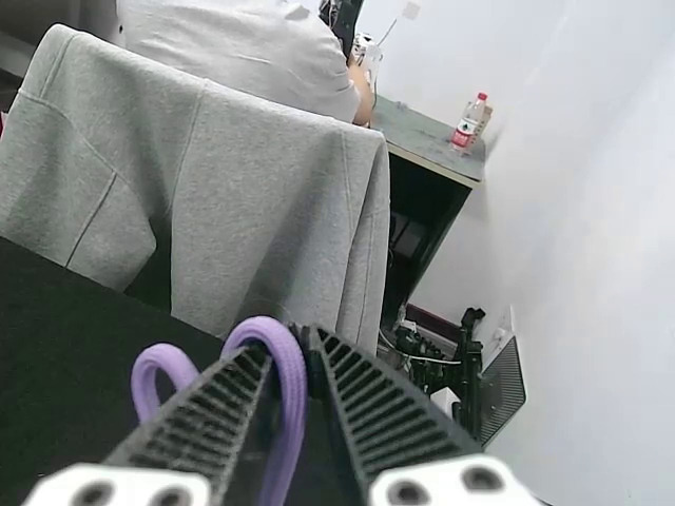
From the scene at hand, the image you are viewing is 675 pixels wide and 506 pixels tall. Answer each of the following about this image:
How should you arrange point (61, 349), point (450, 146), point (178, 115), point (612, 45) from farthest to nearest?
point (450, 146) > point (612, 45) > point (178, 115) > point (61, 349)

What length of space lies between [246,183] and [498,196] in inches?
53.87

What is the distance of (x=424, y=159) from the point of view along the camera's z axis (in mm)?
1573

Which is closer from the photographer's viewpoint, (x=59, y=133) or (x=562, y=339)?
(x=59, y=133)

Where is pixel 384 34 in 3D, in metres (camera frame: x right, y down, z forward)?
(0.207, -0.821, 1.835)

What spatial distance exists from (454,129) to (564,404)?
4.019 feet

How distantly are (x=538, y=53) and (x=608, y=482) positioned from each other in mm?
1440

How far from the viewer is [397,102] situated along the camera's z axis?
76.58 inches

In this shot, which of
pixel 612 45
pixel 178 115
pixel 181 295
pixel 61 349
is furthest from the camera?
pixel 612 45

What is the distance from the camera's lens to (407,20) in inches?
70.54

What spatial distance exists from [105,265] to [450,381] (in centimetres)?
127.9

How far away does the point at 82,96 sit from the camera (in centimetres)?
59.3

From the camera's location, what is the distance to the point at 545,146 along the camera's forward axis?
1681 mm

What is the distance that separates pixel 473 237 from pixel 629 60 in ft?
2.486

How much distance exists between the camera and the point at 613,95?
1396 millimetres

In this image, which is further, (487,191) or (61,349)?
(487,191)

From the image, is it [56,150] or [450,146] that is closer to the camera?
[56,150]

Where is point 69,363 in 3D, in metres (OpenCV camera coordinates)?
(-0.258, 0.114, 0.474)

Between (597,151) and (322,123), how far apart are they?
1082mm

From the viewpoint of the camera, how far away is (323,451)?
48.9 cm

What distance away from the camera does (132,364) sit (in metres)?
0.496

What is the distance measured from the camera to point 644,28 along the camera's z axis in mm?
1333

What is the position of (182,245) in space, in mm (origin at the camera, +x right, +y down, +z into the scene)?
(-215, -5, 696)
